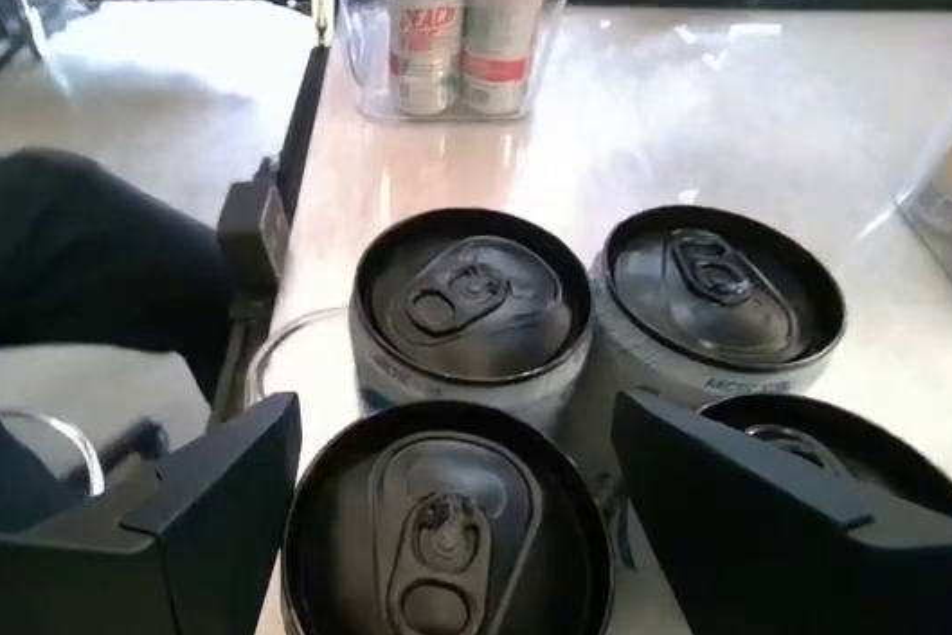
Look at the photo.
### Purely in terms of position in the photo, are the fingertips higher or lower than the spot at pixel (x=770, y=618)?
Higher.

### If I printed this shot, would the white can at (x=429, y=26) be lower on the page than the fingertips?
No.

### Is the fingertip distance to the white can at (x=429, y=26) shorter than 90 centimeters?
Yes.

